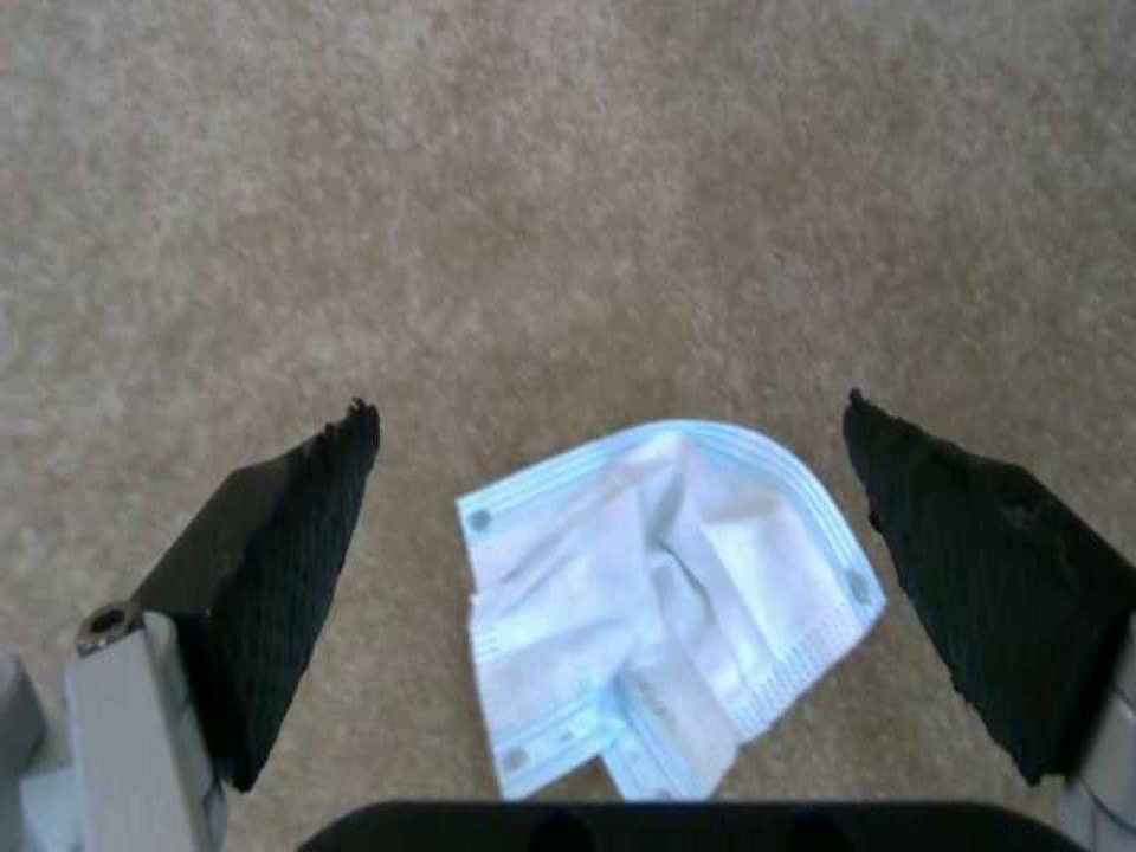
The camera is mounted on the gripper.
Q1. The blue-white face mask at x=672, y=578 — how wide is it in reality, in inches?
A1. 4.8 in

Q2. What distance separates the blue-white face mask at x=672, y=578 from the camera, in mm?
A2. 187 mm

